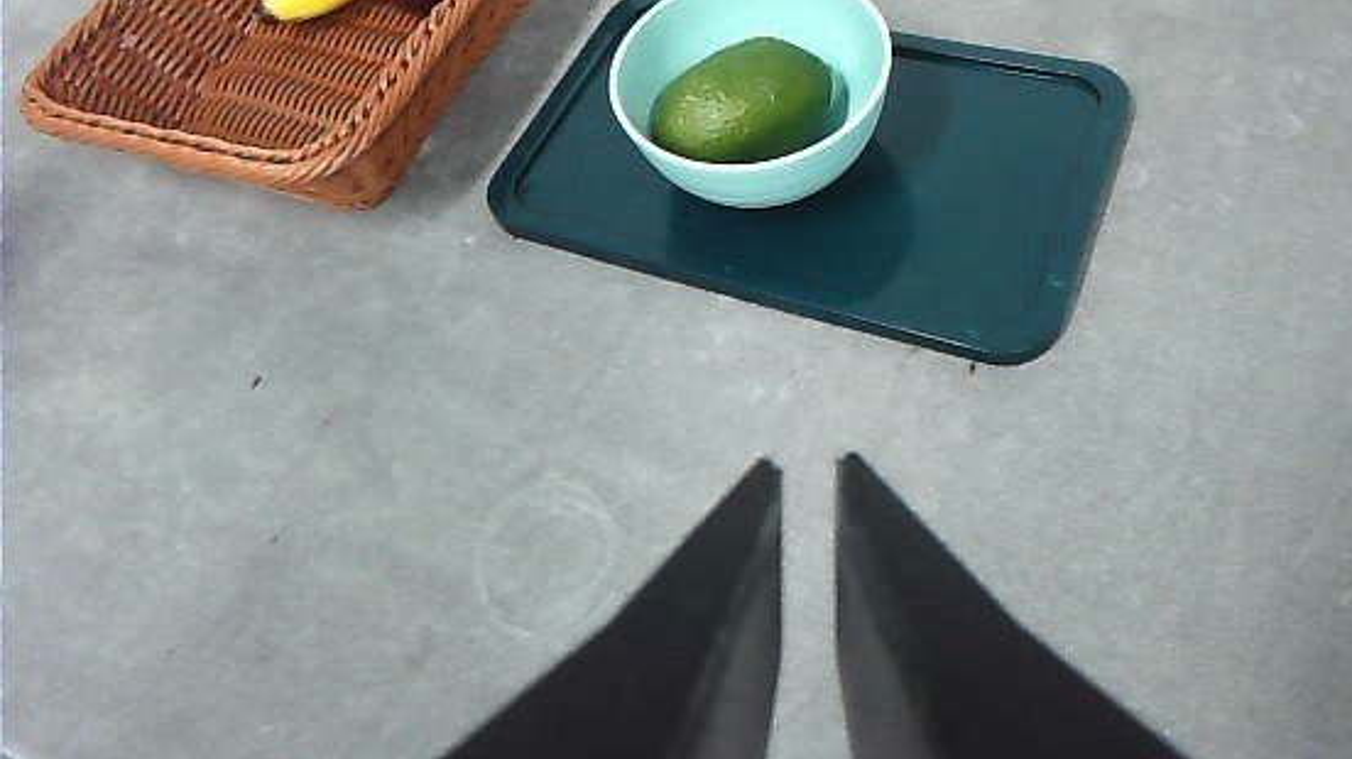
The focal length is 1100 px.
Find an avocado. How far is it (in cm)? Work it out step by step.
Pixel: (753, 104)
Opposite edges: (655, 100), (831, 100)
Apparent size = 831 - 655 = 176 px
True size: about 7.5 cm
Depth = focal length * true size / apparent size = 1100 * 7.5 / 176 = 46.9 cm
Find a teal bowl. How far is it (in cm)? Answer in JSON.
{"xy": [814, 11], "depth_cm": 49.4}
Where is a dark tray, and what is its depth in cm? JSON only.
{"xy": [949, 243], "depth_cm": 46.4}
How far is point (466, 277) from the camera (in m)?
0.492
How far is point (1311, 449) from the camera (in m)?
0.392
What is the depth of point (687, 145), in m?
0.457
